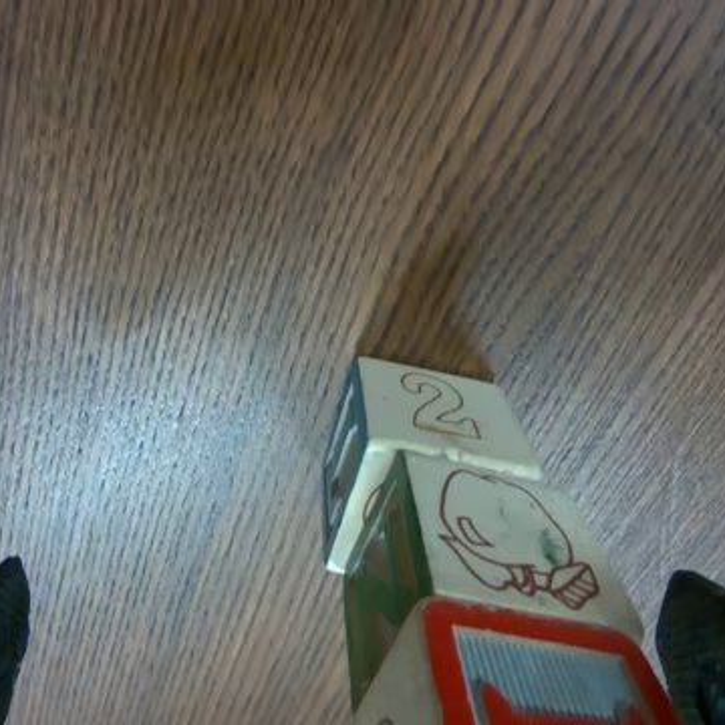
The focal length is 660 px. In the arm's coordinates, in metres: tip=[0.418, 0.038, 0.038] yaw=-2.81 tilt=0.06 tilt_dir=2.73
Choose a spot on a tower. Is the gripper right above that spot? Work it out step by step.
Tower: pixel (494, 534)
Spot straight below the gripper: (341, 576)
Gap right in the picture ≈ 0.021 m
Gap up in the picture ≈ 0.012 m
Picture right, in the arm's axes = (cos(yaw), sin(yaw)) = (cos(-2.81), sin(-2.81)) = (-0.946, -0.326)
Picture up, in the arm's axes = (-sin(yaw), cos(yaw)) = (0.326, -0.946)
Move = gap right * picture right + gap up * picture up = 0.021 * (-0.946, -0.326) + 0.012 * (0.326, -0.946) = (-0.016, -0.018) m
New position = tip + move = (0.418, 0.038) + (-0.016, -0.018) = (0.402, 0.020) m
Length of the move = sqrt((-0.016)^2 + (-0.018)^2) = 0.024 m
Lined up (within 0.02 m)? 0.024 >= 0.02, so no
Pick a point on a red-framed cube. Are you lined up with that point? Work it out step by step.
Red-framed cube: pixel (544, 675)
Spot straight below the gripper: (341, 576)
Gap right in the picture ≈ 0.021 m
Gap up in the picture ≈ 0.012 m (as if seen from straight overhead; perspective puts the point's pixel below the landing spot)
Picture right, in the arm's axes = (cos(yaw), sin(yaw)) = (cos(-2.81), sin(-2.81)) = (-0.946, -0.326)
Picture up, in the arm's axes = (-sin(yaw), cos(yaw)) = (0.326, -0.946)
Move = gap right * picture right + gap up * picture up = 0.021 * (-0.946, -0.326) + 0.012 * (0.326, -0.946) = (-0.016, -0.018) m
New position = tip + move = (0.418, 0.038) + (-0.016, -0.018) = (0.402, 0.020) m
Length of the move = sqrt((-0.016)^2 + (-0.018)^2) = 0.024 m
Lined up (within 0.02 m)? 0.024 >= 0.02, so no
